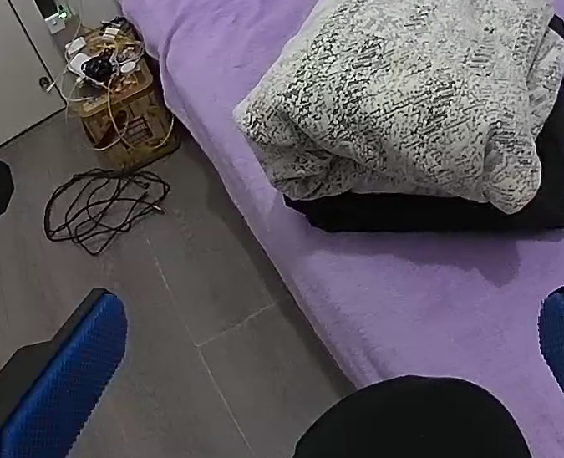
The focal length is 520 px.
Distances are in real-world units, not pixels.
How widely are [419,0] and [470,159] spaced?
15.2 centimetres

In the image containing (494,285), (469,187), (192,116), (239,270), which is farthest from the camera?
(239,270)

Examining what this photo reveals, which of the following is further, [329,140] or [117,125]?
[117,125]

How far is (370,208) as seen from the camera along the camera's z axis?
18.47 inches

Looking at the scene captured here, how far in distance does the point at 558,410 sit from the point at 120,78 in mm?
1075

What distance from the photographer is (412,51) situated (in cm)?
33.9

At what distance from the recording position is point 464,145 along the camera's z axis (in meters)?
0.318

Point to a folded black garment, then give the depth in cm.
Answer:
(551, 195), 41.3 cm

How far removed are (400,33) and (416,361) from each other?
10.31 inches

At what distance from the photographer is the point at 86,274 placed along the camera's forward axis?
1.125 meters

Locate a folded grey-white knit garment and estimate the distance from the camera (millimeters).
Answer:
(417,69), 333 millimeters

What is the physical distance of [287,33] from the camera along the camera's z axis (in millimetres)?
690

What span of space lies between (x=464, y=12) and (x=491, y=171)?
0.153 metres

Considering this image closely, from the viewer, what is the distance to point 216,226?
113.7 centimetres

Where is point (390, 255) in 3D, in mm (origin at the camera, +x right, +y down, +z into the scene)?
(99, 26, 470)

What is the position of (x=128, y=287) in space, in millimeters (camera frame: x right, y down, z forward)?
(-332, 133, 1087)

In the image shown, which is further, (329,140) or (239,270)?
(239,270)

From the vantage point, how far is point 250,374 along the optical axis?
914 mm

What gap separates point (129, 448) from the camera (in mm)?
881
